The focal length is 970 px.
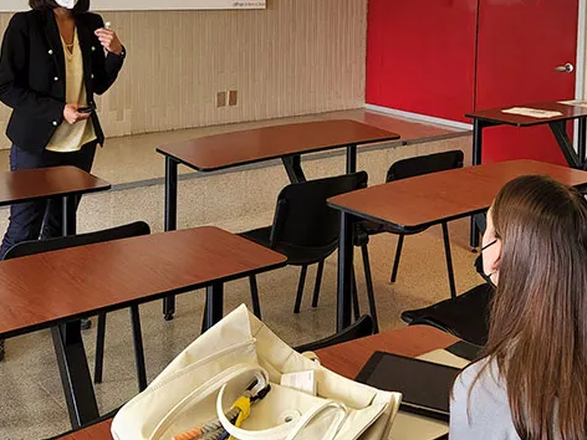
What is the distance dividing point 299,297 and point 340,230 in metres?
0.82

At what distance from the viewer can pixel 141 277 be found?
254cm

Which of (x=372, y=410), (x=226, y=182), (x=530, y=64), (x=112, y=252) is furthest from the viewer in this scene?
(x=530, y=64)

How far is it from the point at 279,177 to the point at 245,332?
167 inches

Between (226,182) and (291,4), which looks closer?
(226,182)

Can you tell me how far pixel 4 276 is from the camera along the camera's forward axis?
8.33ft

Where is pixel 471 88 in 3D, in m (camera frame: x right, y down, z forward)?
(1.38, -1.01, 7.40)

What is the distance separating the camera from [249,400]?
1477mm

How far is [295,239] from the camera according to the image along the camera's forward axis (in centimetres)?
376

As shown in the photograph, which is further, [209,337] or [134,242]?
[134,242]

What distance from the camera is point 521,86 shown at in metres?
6.96

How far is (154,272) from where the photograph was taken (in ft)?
8.45

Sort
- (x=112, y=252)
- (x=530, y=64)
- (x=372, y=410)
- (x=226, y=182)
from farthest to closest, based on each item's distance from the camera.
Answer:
(x=530, y=64), (x=226, y=182), (x=112, y=252), (x=372, y=410)

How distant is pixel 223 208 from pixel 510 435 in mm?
4263

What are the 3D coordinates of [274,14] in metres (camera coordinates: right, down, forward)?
(-0.15, -1.64, 7.69)

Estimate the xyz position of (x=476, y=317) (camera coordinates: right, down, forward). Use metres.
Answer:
(0.57, 0.30, 2.98)

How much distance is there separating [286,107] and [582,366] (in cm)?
670

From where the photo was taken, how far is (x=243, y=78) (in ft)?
25.0

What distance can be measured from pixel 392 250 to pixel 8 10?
10.2ft

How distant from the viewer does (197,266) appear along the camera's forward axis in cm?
262

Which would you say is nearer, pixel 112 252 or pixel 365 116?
pixel 112 252

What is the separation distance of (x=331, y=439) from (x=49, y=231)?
9.26ft

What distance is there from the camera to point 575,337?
55.0 inches
